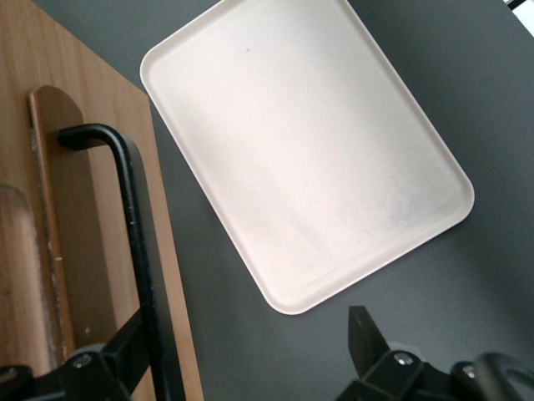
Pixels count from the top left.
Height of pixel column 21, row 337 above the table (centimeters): 28
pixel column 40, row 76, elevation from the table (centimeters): 26
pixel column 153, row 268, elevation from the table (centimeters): 27
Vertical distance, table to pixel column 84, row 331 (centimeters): 27
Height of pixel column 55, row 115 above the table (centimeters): 26
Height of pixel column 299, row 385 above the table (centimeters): 0
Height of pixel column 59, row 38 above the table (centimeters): 24
